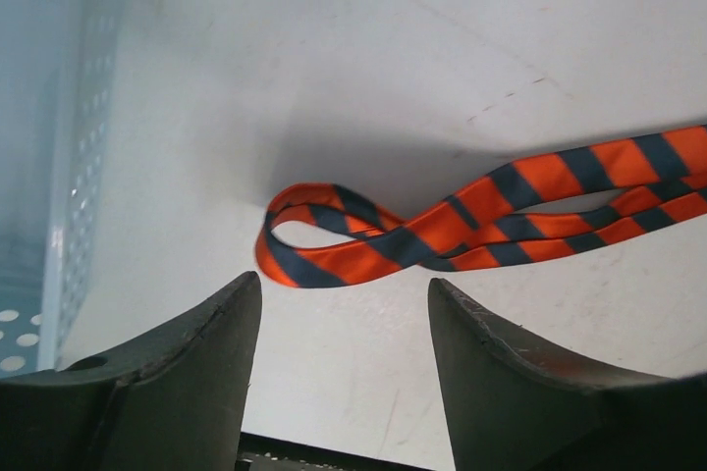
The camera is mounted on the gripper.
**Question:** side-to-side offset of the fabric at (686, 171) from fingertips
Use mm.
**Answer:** 237 mm right or so.

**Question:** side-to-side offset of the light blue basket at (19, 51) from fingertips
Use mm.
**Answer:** 143 mm left or so.

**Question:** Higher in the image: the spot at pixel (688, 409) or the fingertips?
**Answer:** The fingertips are higher in the image.

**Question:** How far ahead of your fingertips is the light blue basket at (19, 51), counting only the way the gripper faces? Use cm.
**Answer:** I'd say 10.1 cm.

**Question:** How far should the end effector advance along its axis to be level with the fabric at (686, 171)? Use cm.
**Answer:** Close to 13.6 cm.

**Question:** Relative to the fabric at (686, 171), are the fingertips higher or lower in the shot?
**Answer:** The fingertips are lower in the shot.

